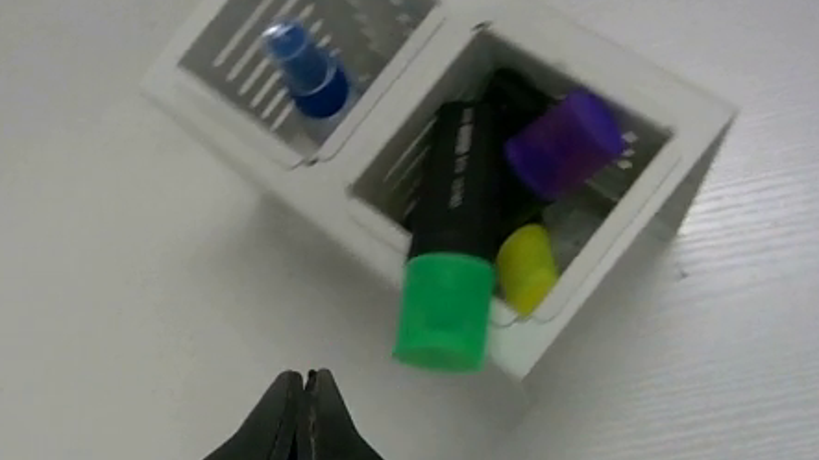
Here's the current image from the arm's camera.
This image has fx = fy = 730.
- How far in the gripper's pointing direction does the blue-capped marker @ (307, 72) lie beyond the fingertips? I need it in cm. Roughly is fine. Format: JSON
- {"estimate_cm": 14}
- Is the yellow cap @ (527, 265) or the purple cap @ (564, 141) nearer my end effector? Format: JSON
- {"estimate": "yellow cap"}
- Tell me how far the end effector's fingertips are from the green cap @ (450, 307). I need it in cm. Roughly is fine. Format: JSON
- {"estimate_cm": 7}
